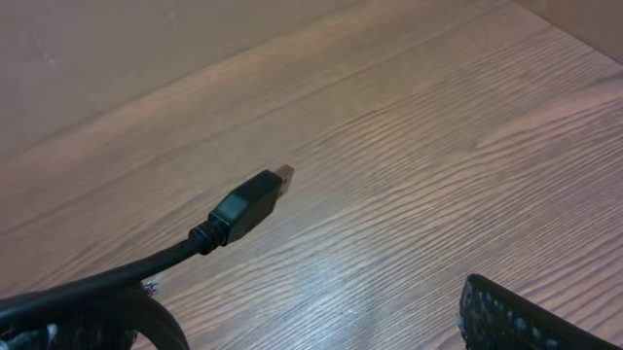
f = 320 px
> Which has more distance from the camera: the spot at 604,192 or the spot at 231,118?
The spot at 231,118
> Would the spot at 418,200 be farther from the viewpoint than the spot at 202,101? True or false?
False
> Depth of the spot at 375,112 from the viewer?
46.6 centimeters
